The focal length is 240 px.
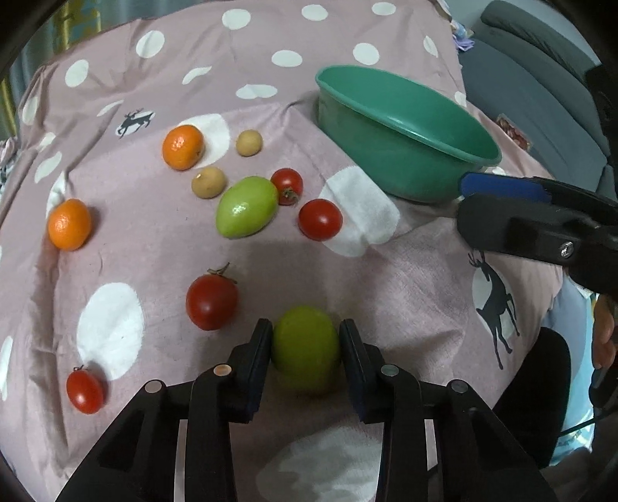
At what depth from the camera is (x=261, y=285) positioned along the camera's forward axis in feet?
0.486

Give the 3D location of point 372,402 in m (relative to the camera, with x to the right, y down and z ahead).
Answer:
(0.021, 0.045, 0.066)

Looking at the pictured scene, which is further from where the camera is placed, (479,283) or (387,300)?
(479,283)

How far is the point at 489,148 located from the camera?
0.181 metres

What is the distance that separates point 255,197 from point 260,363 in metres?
0.103

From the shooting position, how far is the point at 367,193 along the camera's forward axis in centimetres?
16.2

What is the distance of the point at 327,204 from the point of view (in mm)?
158

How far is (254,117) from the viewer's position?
22.0 cm

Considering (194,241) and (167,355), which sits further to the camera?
(194,241)

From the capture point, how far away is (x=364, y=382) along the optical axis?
72mm

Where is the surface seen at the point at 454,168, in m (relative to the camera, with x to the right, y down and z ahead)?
(0.112, -0.072, 0.145)

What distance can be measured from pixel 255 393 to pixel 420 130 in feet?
1.148

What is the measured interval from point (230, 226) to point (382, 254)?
9.6cm

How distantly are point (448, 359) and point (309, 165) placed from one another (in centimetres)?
17.4

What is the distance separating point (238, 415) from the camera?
0.209 feet

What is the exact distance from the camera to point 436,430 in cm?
5.8

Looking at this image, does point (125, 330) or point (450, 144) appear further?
point (450, 144)

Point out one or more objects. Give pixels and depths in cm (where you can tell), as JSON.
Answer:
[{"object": "grey sofa", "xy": [541, 77]}, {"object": "green fruit", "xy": [305, 350], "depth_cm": 9.8}, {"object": "bowl", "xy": [406, 128], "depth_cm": 13.0}]
